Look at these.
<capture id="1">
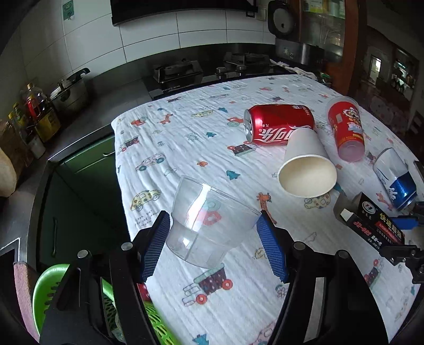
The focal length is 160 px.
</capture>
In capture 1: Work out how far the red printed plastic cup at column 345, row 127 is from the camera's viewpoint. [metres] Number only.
0.204
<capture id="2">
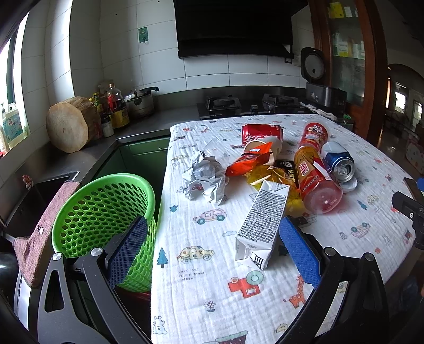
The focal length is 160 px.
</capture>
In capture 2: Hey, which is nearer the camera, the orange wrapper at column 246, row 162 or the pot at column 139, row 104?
orange wrapper
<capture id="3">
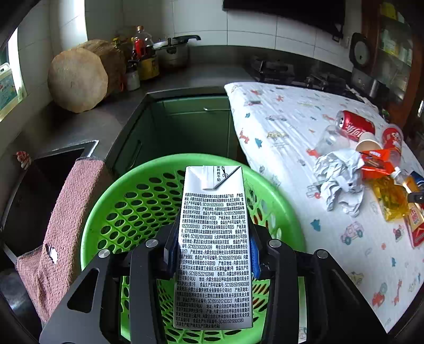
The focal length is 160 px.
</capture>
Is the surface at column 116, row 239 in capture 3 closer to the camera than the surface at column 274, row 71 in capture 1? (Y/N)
Y
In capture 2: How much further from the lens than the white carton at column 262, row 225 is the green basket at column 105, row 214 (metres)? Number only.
0.218
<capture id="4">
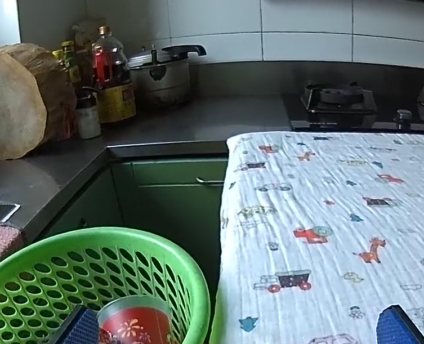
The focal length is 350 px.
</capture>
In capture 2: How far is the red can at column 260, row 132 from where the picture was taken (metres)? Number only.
0.410
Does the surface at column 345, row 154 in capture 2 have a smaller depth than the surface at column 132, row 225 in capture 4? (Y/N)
Y
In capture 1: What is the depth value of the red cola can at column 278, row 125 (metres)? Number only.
0.217
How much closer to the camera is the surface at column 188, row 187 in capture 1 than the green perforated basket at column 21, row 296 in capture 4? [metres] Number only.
0.262
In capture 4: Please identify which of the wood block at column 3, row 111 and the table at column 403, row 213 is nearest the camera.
table
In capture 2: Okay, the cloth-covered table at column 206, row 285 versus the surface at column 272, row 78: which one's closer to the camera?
cloth-covered table at column 206, row 285
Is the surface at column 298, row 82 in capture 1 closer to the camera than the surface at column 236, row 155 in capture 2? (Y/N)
N
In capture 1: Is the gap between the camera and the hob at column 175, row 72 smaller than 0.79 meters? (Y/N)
Y
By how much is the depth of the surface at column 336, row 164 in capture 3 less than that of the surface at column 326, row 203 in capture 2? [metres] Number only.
0.038
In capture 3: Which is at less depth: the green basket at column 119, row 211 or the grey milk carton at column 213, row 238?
grey milk carton
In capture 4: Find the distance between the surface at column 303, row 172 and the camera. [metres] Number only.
0.539
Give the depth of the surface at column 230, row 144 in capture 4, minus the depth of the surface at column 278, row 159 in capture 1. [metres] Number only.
0.488
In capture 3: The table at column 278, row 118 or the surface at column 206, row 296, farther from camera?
table at column 278, row 118
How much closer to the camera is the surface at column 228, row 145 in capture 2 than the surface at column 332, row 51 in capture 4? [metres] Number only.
0.668
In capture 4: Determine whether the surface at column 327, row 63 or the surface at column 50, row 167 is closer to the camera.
surface at column 50, row 167
